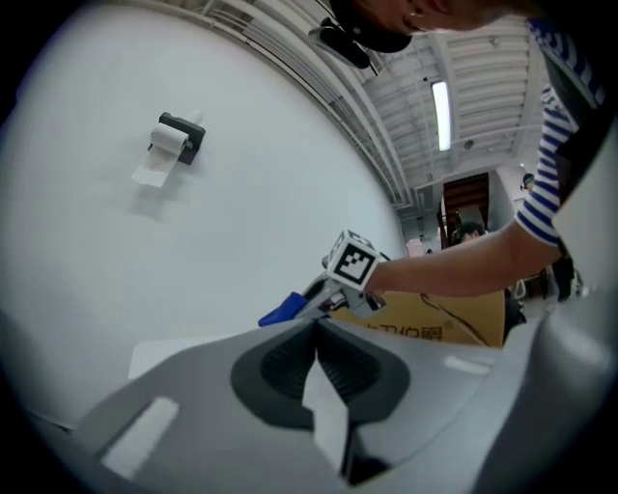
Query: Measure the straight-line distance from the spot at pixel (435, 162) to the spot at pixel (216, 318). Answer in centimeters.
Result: 405.2 centimeters
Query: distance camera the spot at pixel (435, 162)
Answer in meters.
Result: 2.275 meters
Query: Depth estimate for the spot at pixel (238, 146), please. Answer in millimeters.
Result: 537 millimeters
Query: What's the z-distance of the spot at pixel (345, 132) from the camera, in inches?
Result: 69.3 inches
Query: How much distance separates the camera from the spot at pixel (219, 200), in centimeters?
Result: 45.8 centimeters
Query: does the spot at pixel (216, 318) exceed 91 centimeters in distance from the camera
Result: No
